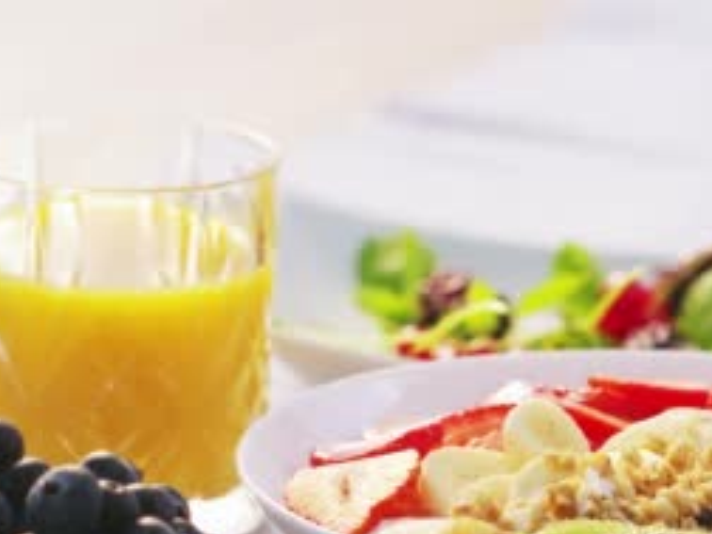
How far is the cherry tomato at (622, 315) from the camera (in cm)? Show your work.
Endpoints: (650, 283), (605, 341)
Physical size ~ 2.3 cm
Size in pixels = sqrt((650 - 605)**2 + (341 - 283)**2) = 73 px
Focal length ~ 3850 px
Depth = focal length * physical size / size in pixels = 3850 * 2.3 / 73 = 121.3 cm
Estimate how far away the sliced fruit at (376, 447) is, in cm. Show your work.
Endpoints: (309, 465), (443, 430)
Physical size ~ 3.6 cm
Size in pixels = sqrt((443 - 309)**2 + (465 - 430)**2) = 138 px
Depth = focal length * physical size / size in pixels = 3850 * 3.6 / 138 = 100.4 cm
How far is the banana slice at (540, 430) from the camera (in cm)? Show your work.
Endpoints: (500, 442), (589, 442)
Physical size ~ 2.2 cm
Size in pixels = 589 - 500 = 89 px
Depth = focal length * physical size / size in pixels = 3850 * 2.2 / 89 = 95.2 cm
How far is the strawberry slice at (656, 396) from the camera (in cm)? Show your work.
Endpoints: (585, 397), (708, 405)
Physical size ~ 3.2 cm
Size in pixels = sqrt((708 - 585)**2 + (405 - 397)**2) = 123 px
Depth = focal length * physical size / size in pixels = 3850 * 3.2 / 123 = 100.2 cm
